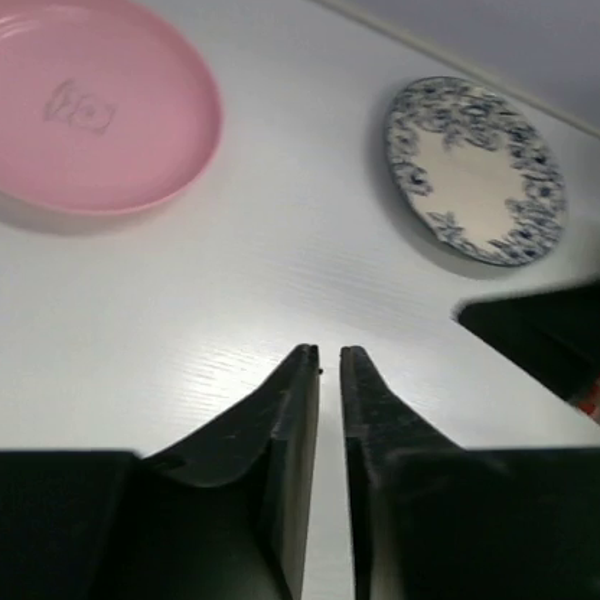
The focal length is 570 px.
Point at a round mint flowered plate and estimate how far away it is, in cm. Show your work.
Location: (470, 166)
Endpoints: (405, 90), (546, 252)
Apparent size = sqrt((546 - 405)^2 + (252 - 90)^2) = 215 px
Real size ≈ 21.4 cm
Depth = focal length * real size / apparent size = 570 * 21.4 / 215 = 56.7 cm
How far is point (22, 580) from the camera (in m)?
0.029
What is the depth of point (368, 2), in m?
0.615
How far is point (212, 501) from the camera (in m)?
0.048
